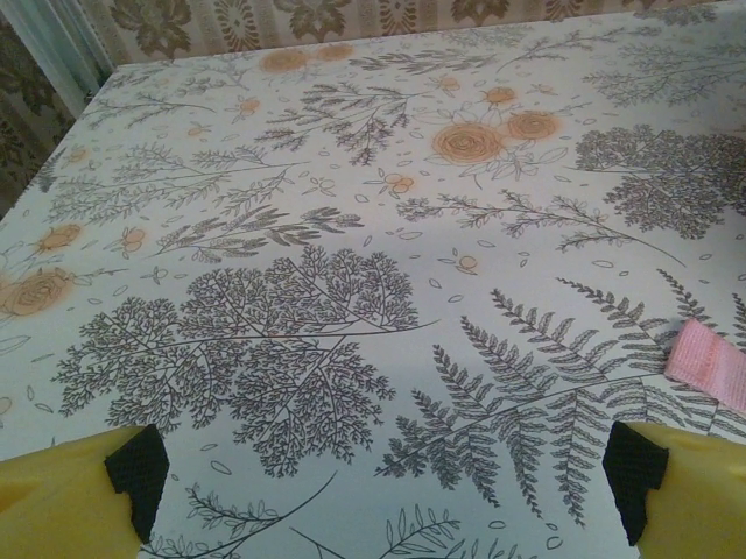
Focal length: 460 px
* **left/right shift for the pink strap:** 117 mm right
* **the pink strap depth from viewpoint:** 164 mm
